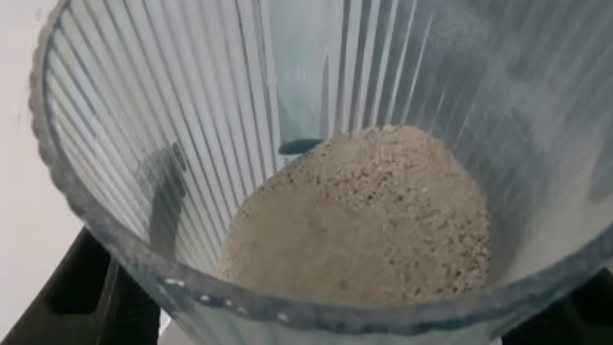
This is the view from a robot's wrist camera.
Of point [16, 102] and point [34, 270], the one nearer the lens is point [16, 102].
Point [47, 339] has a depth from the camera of 7.0 centimeters.
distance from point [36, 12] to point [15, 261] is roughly 30.0 centimeters
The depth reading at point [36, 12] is 28.0 centimeters.
